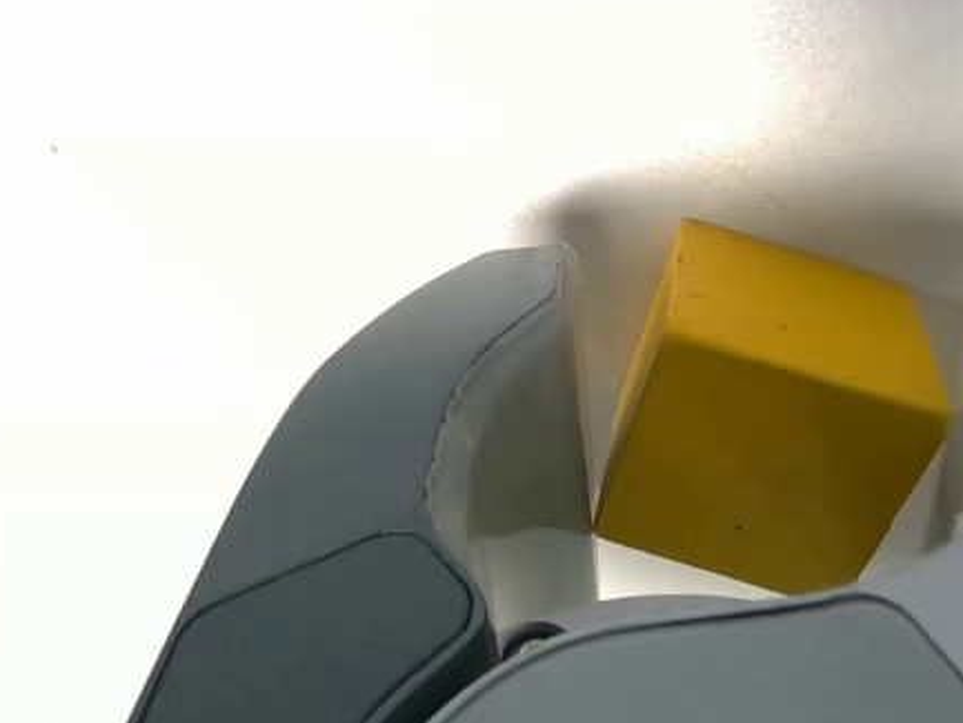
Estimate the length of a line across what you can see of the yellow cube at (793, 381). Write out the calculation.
True span ~ 5.3 cm
Edge pixels: (733, 577), (831, 260)
Apparent span = sqrt((831 - 733)**2 + (577 - 260)**2) = 332 px
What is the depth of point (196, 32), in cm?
14.4
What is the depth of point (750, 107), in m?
0.135
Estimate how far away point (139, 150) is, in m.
0.158
